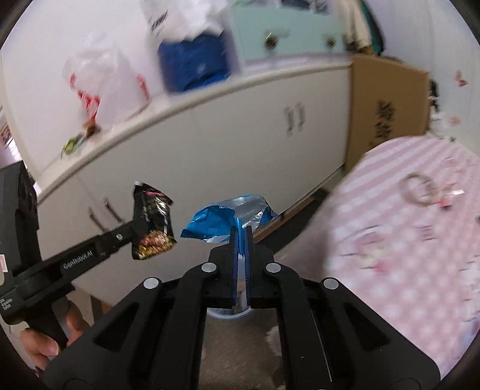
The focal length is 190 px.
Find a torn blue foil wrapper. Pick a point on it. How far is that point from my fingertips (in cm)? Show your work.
Where the fingertips would meet: pixel (242, 235), depth ≈ 12.9 cm
Torn blue foil wrapper: pixel (210, 225), depth ≈ 14.0 cm
Forward = object depth − fingertip depth = 14.0 − 12.9 = 1.1 cm
Right of the fingertips ≈ -2.5 cm
Down from the fingertips ≈ -0.5 cm
Distance = √(forward² + right² + down²) = √(1.1² + (-2.5)² + (-0.5)²) = 2.8 cm
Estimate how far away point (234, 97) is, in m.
0.529
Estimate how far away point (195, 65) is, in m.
0.543
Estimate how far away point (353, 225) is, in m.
0.163
